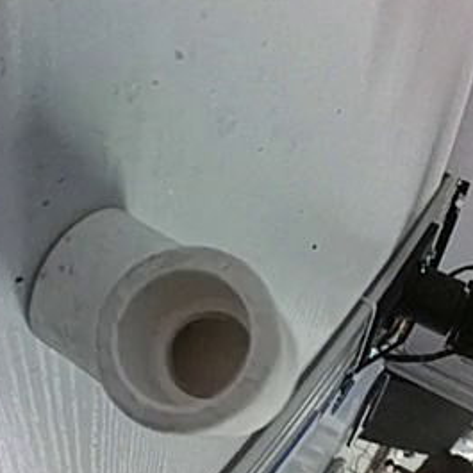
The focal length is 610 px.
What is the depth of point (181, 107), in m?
0.155
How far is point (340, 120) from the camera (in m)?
0.266
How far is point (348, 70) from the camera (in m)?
0.253
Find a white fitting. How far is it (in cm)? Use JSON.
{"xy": [177, 329], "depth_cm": 11.5}
